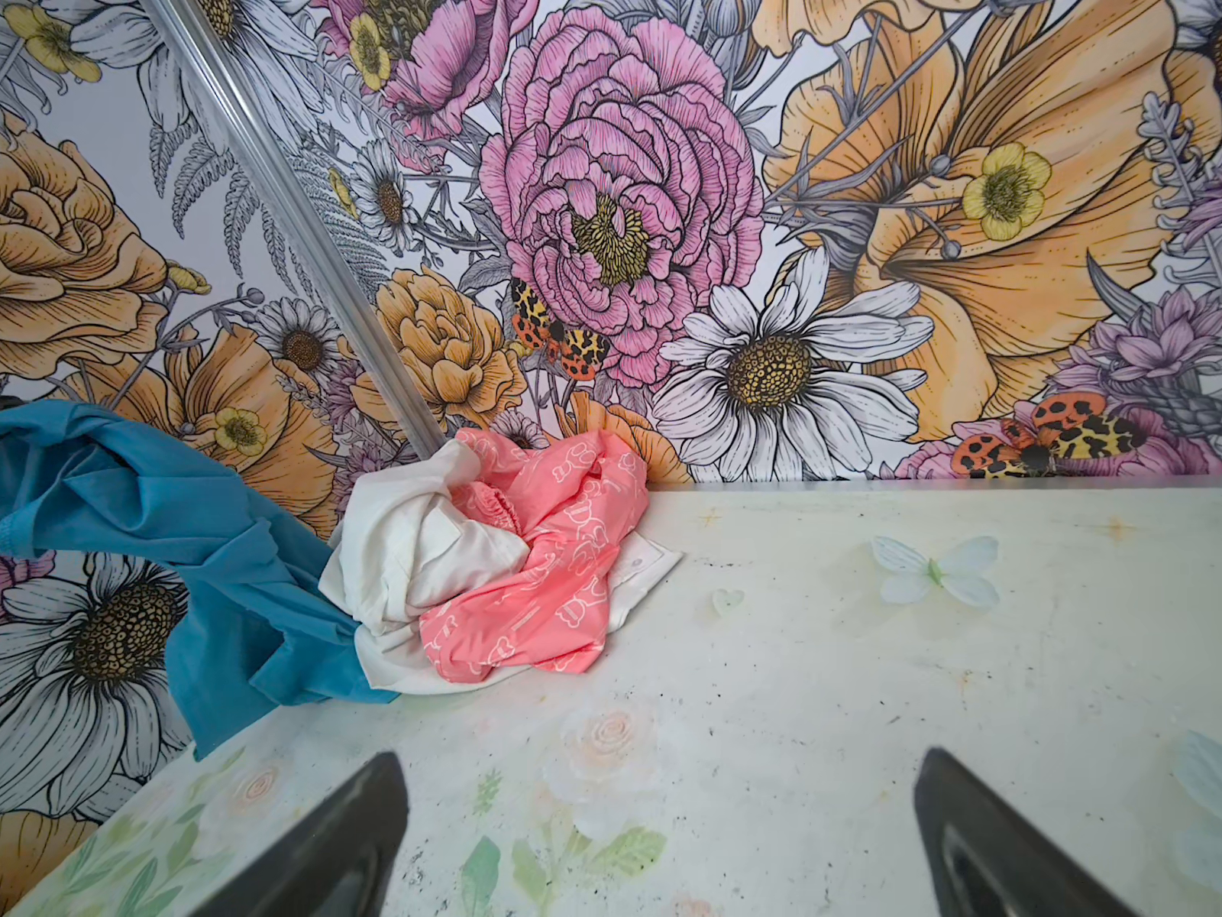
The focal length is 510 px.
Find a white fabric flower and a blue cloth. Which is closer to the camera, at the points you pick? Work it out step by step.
White fabric flower: pixel (85, 717), depth ≈ 57.4 cm
Blue cloth: pixel (85, 482), depth ≈ 37.6 cm
Compare the depths: 37.6 < 57.4
Closer to the camera: blue cloth
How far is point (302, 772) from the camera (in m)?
0.510
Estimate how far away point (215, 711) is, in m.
0.487
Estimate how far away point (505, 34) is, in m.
0.513
